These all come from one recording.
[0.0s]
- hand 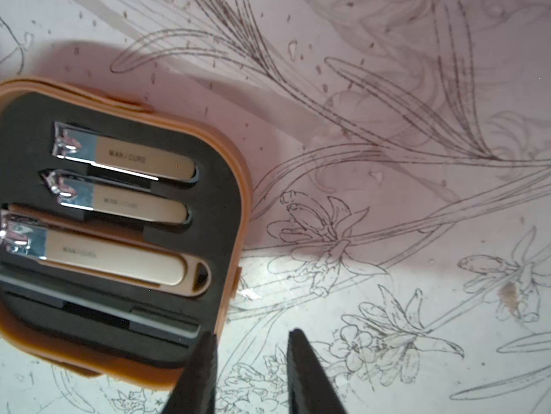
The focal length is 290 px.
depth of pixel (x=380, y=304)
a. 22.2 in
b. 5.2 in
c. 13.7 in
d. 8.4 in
b.
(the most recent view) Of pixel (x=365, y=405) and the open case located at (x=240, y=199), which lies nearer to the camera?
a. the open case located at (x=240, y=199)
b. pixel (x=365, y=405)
a.
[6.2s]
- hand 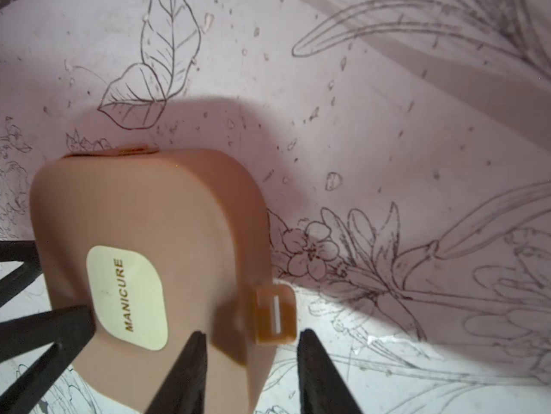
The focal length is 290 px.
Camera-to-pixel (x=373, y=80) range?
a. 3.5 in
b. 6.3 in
a.
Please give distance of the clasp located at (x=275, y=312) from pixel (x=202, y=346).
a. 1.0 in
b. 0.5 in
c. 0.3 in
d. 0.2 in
a.
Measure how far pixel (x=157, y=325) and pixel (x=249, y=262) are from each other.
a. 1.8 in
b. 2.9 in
a.
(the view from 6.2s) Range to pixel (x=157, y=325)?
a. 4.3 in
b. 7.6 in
a.
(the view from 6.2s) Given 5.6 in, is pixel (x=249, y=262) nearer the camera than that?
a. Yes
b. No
a.
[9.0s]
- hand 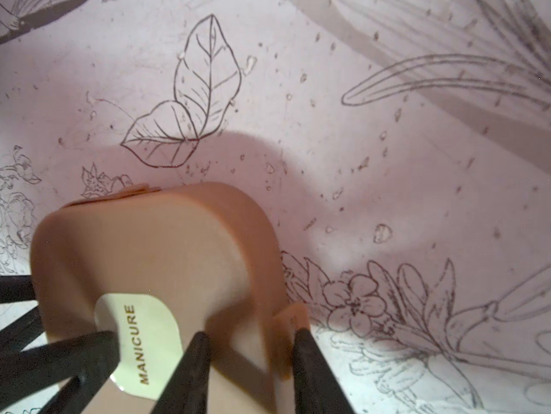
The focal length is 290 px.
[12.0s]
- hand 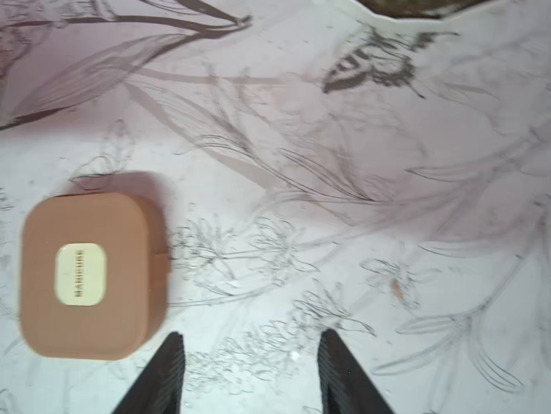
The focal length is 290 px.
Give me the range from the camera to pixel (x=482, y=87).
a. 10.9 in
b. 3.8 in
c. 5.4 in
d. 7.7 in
d.
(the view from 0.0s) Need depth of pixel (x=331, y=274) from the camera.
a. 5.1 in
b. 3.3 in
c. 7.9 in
a.
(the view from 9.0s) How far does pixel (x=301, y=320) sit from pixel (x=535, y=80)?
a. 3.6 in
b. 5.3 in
a.
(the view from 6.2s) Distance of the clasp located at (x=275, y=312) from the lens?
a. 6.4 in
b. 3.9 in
b.
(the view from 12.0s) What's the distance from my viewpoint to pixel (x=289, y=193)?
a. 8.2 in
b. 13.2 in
a.
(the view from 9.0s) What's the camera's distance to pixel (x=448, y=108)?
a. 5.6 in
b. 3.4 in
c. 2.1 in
b.
